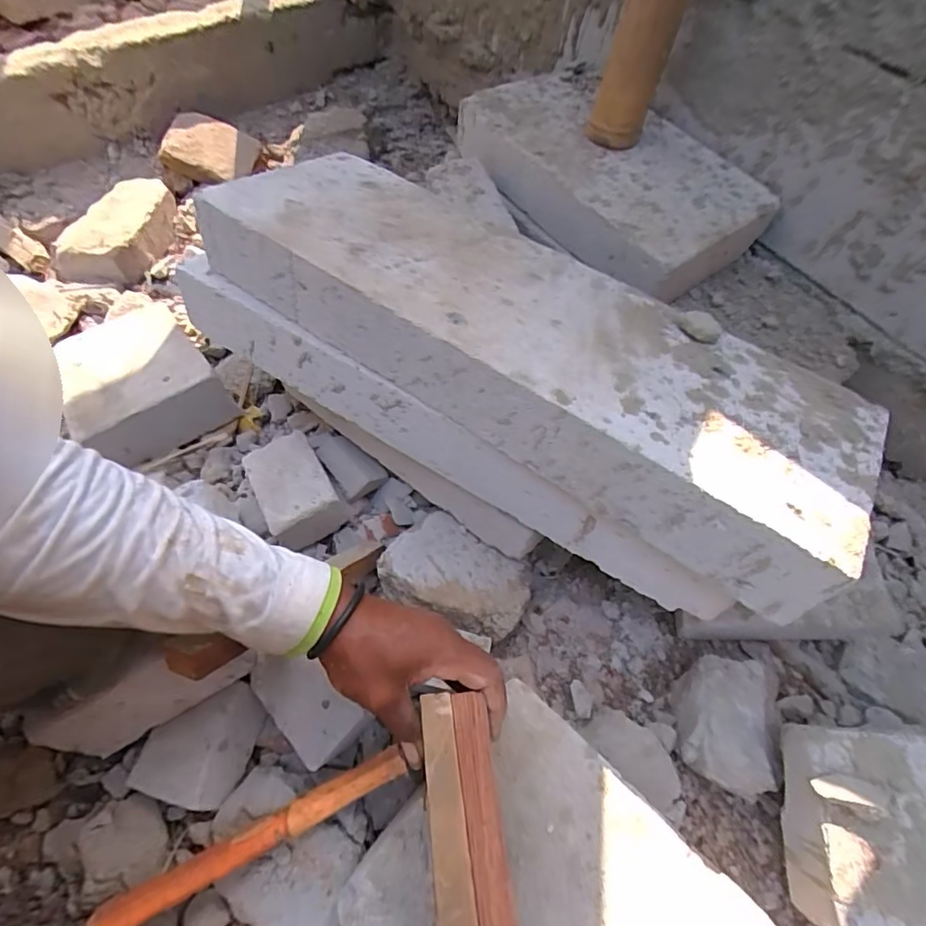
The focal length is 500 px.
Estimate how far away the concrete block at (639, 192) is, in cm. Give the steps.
Opposite edges: (476, 92), (730, 264)
Real size ≈ 40.6 cm
Apparent size = √((730 - 476)² + (264 - 92)²) = 307 px
Distance = focal length · real size / apparent size = 500 · 40.6 / 307 = 66.1 cm
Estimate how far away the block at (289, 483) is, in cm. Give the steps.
Opposite edges: (265, 445), (320, 540)
Real size ≈ 12.2 cm
Apparent size = √((320 - 265)² + (540 - 445)²) = 110 px
Distance = focal length · real size / apparent size = 500 · 12.2 / 110 = 55.5 cm
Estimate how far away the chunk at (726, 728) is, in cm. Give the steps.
Opposite edges: (746, 659), (746, 799)
Real size ≈ 13.1 cm
Apparent size = 799 - 659 = 140 px
Distance = focal length · real size / apparent size = 500 · 13.1 / 140 = 46.8 cm
